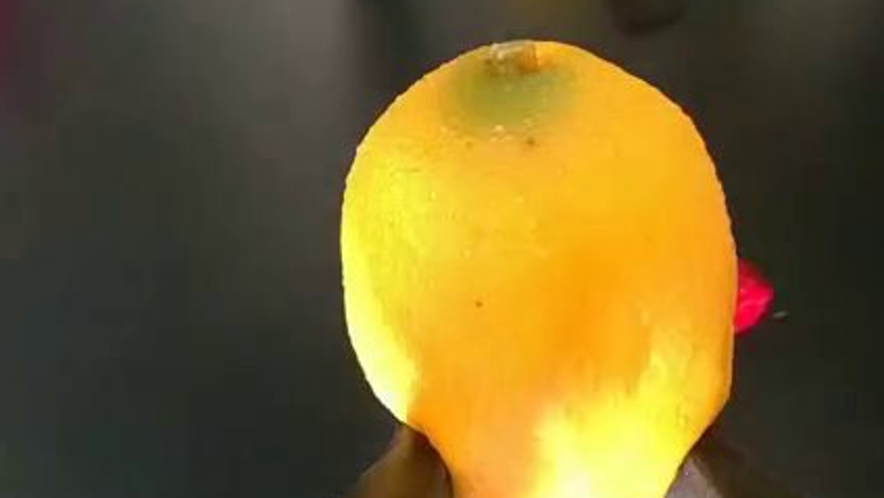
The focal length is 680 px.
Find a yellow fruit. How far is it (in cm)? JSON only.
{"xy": [538, 249], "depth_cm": 8.1}
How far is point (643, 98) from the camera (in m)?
0.092
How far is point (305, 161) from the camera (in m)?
0.271
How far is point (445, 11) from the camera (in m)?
0.302
